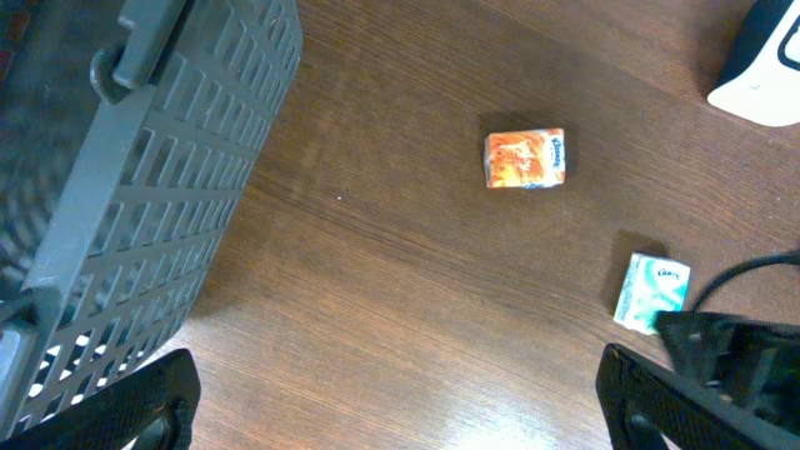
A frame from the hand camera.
1. Would the robot find the orange pack too wide for its fingers, which open to 5 cm?
Yes.
2. Toward the orange pack: must the grey basket at (131,229) shift left or right in the frame?
Right.
3. To get the orange pack over to the grey basket at (131,229), would it have to move closer to the camera or farther from the camera?
Closer.
4. If the robot picked up the orange pack and carried it over to the grey basket at (131,229), would it move up or down in the image?
Down.
